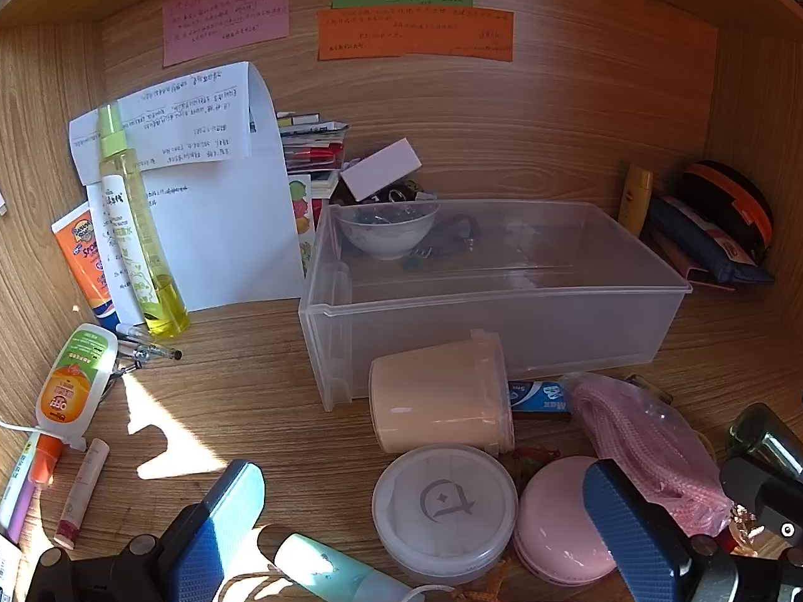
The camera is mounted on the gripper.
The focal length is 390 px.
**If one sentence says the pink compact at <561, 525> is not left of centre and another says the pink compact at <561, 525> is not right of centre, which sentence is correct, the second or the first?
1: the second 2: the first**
2

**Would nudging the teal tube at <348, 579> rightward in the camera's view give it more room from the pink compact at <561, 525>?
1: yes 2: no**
2

